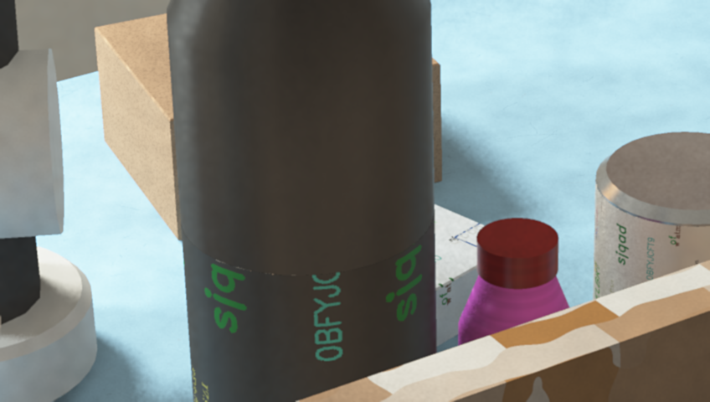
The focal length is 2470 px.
<question>Camera-to-spot at pixel (599, 305) range?</question>
<answer>~619 mm</answer>
<question>Which has the lower depth value, the spot at pixel (203, 231) or the spot at pixel (178, 322)?</question>
<answer>The spot at pixel (203, 231)</answer>
<question>If I'm looking through this camera, how far away is the spot at pixel (457, 220)?</question>
<answer>~1106 mm</answer>
<question>Is the spot at pixel (316, 267) nearer to the point the photo was taken from than the spot at pixel (7, 316)? (yes/no)</question>
<answer>Yes</answer>
<question>If I'm looking through this camera, how far away is the spot at pixel (128, 221)?</question>
<answer>~1175 mm</answer>
<question>Any idea how far the spot at pixel (128, 221) is from the spot at pixel (457, 220)?</question>
<answer>~168 mm</answer>
